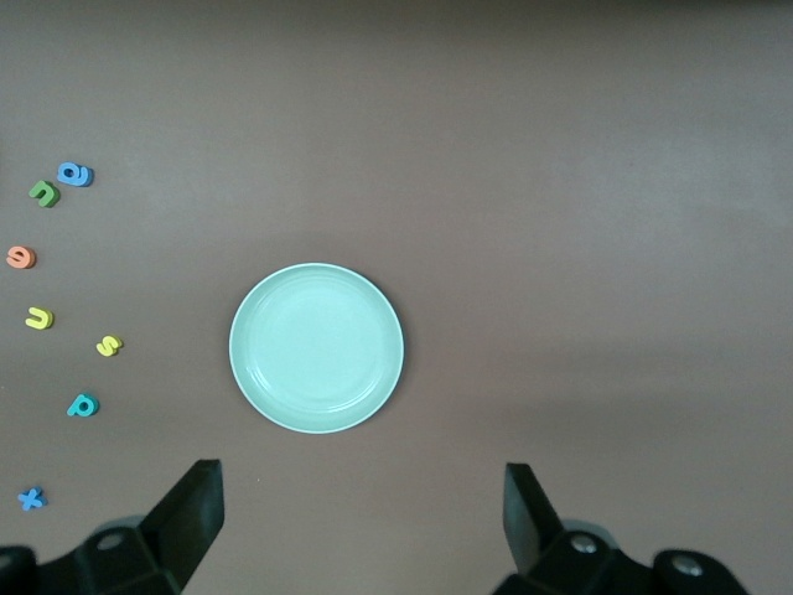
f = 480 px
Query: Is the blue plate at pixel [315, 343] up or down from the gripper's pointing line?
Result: Down.
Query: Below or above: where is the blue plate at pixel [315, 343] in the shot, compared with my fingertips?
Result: Above.
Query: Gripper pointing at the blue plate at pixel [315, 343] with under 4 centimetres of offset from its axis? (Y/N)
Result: N.
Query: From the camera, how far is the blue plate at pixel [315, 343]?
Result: Approx. 56.8 centimetres.
